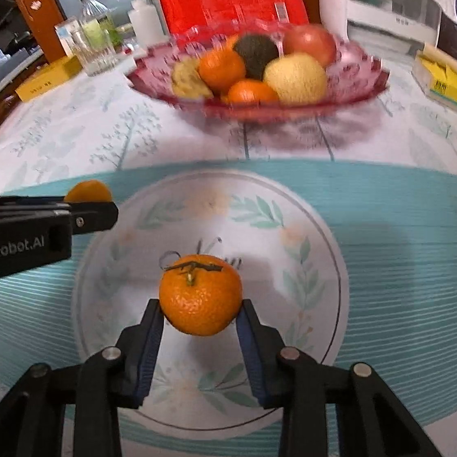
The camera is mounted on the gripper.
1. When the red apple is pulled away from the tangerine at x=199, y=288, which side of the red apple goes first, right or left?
Right.
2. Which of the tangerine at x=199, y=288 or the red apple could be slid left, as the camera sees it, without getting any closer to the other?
The tangerine.
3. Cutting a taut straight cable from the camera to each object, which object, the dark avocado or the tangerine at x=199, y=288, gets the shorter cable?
The tangerine.
